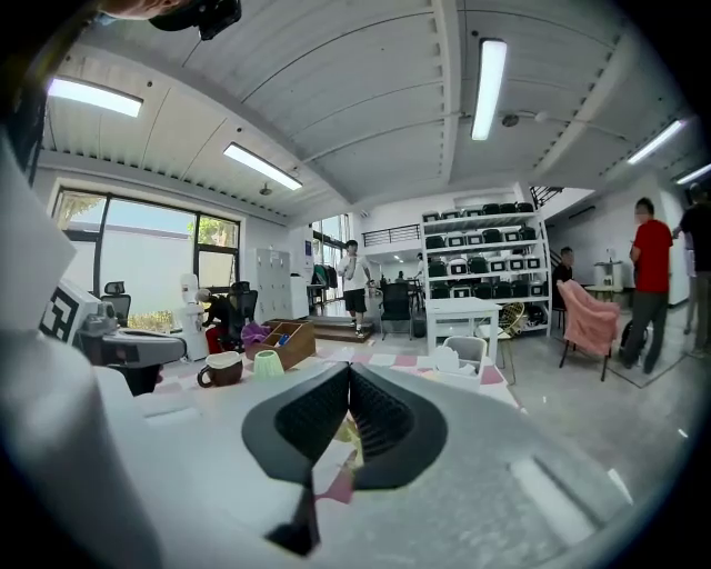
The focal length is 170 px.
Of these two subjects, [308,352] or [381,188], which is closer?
[308,352]

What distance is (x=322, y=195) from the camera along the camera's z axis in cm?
328.9

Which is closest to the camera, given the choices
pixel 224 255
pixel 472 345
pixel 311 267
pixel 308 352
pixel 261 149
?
pixel 472 345

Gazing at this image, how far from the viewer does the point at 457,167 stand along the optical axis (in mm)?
2321

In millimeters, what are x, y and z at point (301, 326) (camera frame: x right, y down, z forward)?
(-161, 146, 517)

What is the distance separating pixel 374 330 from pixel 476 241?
95.59 inches

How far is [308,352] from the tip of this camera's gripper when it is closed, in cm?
48.9

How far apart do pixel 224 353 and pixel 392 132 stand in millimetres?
2653

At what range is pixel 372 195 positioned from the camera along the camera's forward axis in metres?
3.243

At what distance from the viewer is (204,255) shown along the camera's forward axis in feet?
8.626

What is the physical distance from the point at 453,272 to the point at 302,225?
3626mm

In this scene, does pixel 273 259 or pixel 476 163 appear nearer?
pixel 476 163

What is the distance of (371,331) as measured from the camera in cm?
319.5

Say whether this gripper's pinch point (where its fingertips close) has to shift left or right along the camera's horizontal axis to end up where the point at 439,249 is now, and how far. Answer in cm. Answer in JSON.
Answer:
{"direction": "right", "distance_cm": 132.8}

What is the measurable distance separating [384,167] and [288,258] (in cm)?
270.3

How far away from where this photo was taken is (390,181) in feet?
9.491

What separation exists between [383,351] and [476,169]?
3532 millimetres

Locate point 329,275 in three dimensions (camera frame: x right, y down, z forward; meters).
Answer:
(-0.735, -0.183, 5.450)

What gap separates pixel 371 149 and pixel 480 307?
7.878ft

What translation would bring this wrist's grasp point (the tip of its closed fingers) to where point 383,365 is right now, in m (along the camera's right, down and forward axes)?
(0.096, 0.183, 0.330)

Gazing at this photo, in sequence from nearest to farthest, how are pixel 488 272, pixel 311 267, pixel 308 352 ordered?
pixel 308 352 → pixel 488 272 → pixel 311 267

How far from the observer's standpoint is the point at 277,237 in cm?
395.8

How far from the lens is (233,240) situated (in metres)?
3.195

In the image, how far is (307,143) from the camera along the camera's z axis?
1830 mm

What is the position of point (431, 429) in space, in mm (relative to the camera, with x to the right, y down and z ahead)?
(40, 74, 62)

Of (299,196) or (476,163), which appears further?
(299,196)

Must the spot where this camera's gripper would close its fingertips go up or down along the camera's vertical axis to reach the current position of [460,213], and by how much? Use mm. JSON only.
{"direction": "up", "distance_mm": 1116}
